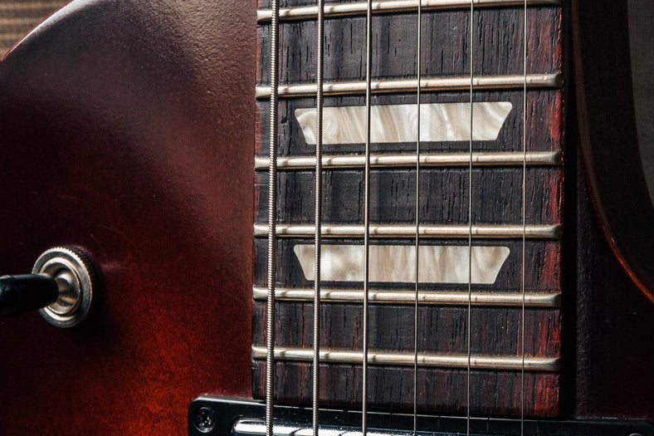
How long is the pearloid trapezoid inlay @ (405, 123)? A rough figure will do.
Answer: 4 cm
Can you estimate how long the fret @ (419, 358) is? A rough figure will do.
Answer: 6 cm
